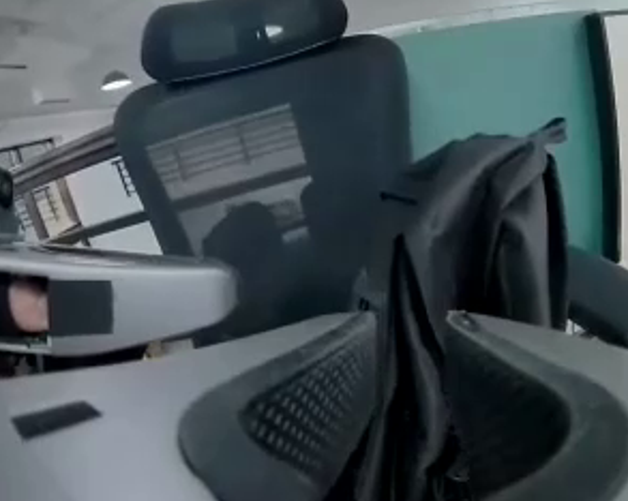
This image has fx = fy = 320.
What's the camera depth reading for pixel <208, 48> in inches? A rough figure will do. approx. 19 inches
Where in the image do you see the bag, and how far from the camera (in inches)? <485, 221>, 8 inches
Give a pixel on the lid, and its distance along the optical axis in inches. This photo doesn't show any lid.
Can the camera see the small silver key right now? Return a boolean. false
